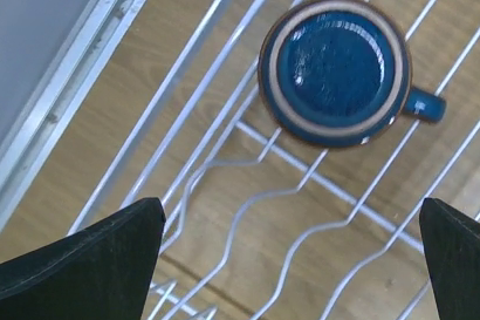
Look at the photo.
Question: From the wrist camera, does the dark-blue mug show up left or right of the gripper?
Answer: Right

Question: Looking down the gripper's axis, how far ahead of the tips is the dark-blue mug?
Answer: 5.4 cm

